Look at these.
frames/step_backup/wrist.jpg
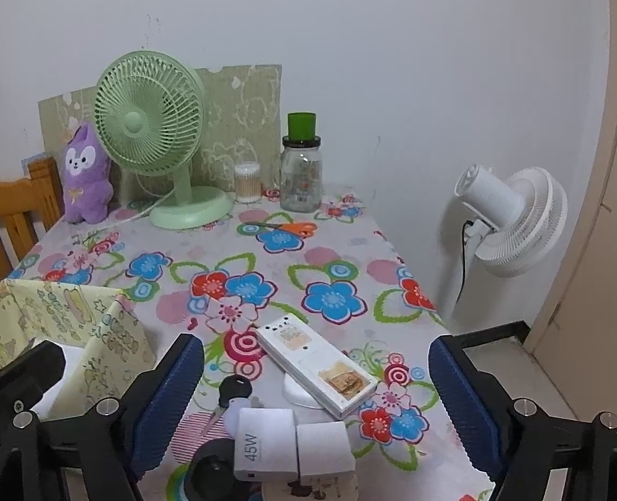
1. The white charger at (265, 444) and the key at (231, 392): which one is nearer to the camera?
white charger
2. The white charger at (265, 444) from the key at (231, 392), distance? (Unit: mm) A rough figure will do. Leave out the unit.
87
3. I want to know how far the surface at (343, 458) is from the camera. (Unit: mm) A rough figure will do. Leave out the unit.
203
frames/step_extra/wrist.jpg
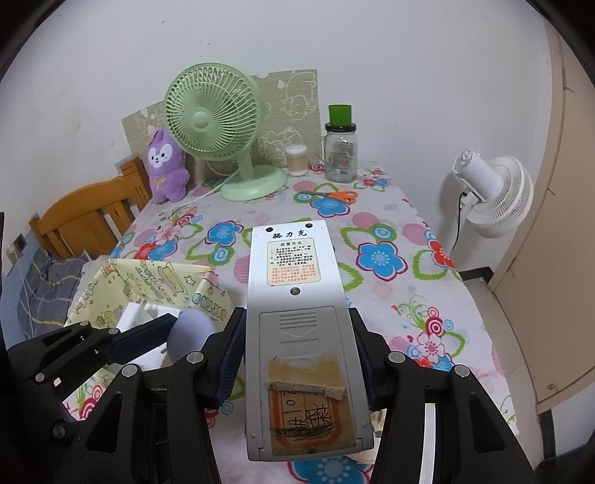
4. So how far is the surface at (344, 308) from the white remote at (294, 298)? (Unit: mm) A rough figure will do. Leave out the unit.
22
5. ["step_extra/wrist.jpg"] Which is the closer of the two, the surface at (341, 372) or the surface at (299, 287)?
surface at (341, 372)
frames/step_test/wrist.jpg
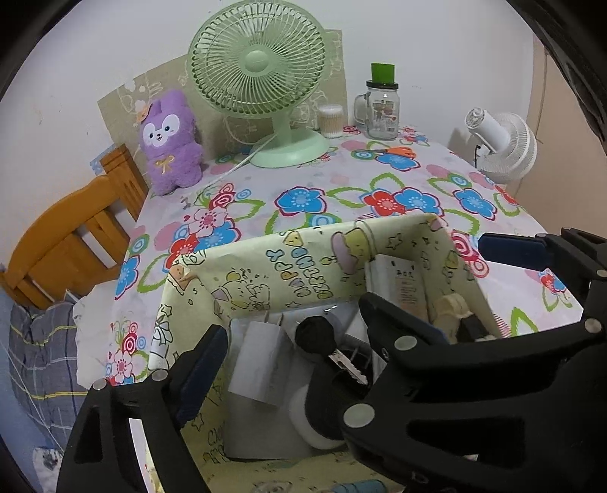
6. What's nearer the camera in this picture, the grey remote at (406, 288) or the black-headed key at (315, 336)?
grey remote
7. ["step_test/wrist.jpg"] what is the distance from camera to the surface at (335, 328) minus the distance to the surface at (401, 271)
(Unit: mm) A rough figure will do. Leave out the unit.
32
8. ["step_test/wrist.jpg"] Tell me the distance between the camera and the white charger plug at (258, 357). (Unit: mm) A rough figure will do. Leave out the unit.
148
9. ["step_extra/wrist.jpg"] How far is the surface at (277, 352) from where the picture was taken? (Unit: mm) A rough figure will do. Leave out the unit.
81
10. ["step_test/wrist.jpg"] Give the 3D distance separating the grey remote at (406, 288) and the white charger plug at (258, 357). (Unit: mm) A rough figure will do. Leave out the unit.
113
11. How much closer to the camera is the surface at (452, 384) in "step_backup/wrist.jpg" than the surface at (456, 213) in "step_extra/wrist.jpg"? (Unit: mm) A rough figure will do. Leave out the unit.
665
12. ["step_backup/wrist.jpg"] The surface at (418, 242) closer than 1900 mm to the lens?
Yes
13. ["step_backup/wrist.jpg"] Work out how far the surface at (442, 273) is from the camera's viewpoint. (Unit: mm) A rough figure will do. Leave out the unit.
966
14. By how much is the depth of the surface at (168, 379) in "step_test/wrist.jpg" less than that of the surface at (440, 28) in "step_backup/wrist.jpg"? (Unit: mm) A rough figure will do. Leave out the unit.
519
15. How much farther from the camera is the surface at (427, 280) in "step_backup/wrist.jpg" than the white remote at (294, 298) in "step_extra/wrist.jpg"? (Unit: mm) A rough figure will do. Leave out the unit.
874
